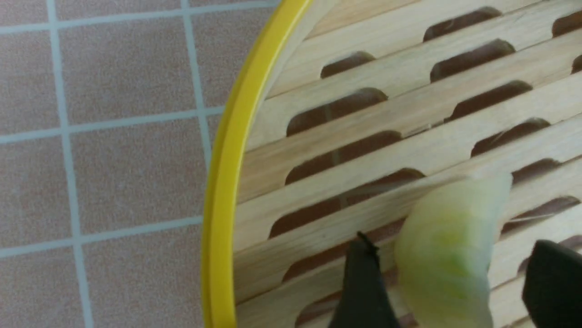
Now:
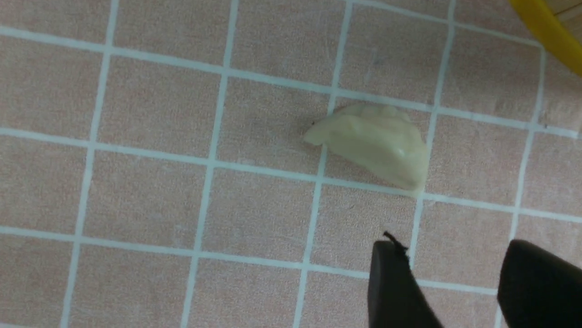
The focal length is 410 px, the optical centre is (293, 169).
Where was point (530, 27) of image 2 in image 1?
out of view
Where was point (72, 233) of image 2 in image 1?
out of view
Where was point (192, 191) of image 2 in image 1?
out of view
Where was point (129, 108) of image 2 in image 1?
out of view
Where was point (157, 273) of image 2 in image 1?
out of view
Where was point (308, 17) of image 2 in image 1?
out of view
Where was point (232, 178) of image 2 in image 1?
out of view
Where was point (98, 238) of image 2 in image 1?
out of view
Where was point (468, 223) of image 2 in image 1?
out of view
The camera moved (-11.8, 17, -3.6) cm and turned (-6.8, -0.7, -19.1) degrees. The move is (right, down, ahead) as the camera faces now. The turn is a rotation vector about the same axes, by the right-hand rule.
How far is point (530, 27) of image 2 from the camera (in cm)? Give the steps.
Same point in image 1: out of view, so can't triangulate
Estimated depth ≈ 19.1 cm
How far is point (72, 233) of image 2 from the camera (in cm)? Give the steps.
Same point in image 1: out of view, so can't triangulate
Estimated depth ≈ 17.0 cm
